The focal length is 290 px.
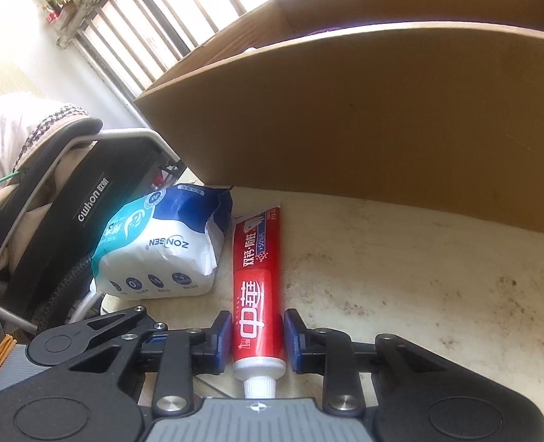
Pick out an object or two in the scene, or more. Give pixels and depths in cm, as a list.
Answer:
- pale counter [420, 286]: 14.0 cm
- red toothpaste tube [258, 290]: 13.8 cm
- cardboard box [380, 115]: 13.0 cm

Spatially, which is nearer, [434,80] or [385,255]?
[434,80]

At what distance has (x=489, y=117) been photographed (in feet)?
0.312

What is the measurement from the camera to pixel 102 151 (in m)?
0.433

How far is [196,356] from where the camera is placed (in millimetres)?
87

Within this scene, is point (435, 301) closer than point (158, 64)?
Yes

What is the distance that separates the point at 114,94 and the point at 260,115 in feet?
4.836

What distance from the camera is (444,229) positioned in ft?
0.501

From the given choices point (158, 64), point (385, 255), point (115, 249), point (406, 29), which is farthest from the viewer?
point (158, 64)

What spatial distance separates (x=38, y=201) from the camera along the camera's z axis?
35.8 centimetres

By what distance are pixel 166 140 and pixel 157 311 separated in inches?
5.77

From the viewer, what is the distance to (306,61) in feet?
0.407

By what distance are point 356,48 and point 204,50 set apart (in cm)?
21.3

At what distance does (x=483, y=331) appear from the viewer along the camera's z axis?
0.109 metres

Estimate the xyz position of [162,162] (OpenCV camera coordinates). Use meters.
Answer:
(-0.211, -0.117, 0.541)

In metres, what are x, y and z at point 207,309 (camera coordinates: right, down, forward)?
(-0.044, 0.060, 0.193)

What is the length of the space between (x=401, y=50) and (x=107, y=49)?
1377mm

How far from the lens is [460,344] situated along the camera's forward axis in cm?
11.2
